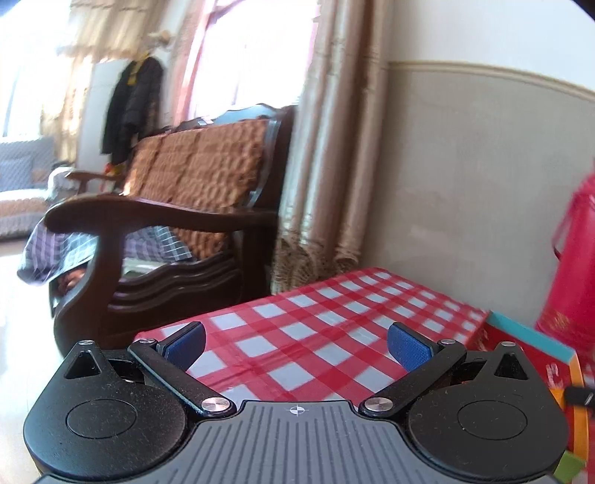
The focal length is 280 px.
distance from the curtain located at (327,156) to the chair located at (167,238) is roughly 24.7 inches
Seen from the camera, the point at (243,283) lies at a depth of 30.2 inches.
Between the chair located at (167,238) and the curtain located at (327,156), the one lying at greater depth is the chair.
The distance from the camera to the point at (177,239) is 35.4 inches.
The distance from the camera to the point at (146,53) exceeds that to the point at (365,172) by 37.8 inches.
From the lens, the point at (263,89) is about 42.7 inches away.
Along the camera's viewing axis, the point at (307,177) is 24.9 inches out.
